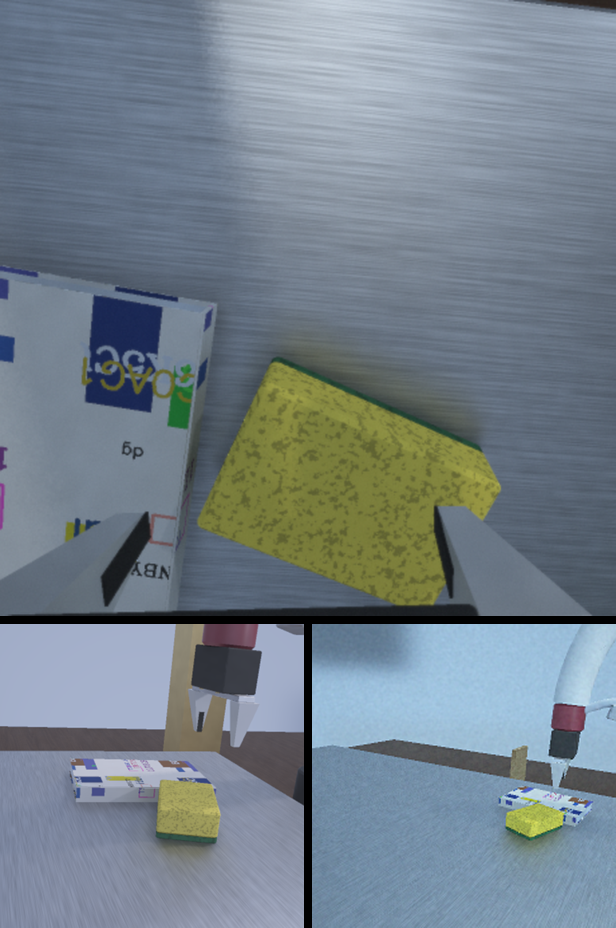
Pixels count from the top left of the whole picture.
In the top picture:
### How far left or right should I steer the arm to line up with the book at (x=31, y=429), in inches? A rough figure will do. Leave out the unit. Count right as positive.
-4

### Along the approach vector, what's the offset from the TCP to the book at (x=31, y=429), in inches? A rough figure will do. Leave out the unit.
3

